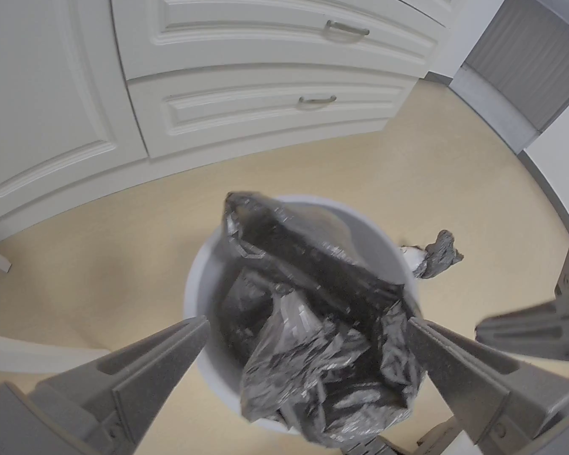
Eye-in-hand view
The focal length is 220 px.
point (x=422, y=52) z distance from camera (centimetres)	43.0
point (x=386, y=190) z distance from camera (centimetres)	62.0
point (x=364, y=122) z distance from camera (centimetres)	67.1
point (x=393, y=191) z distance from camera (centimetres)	62.3
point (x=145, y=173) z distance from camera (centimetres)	45.1
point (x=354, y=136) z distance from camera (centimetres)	72.0
